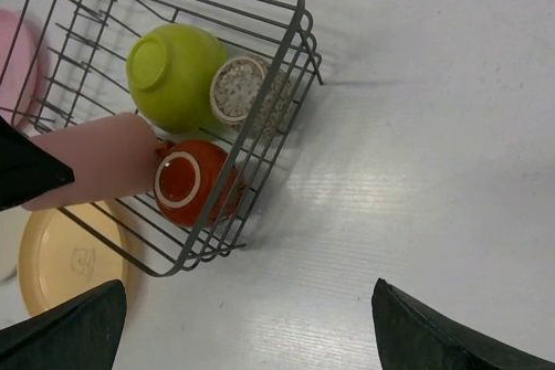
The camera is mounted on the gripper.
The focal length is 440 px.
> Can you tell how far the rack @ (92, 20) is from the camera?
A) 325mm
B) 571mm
B) 571mm
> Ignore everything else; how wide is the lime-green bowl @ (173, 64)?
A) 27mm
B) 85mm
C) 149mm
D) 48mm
B) 85mm
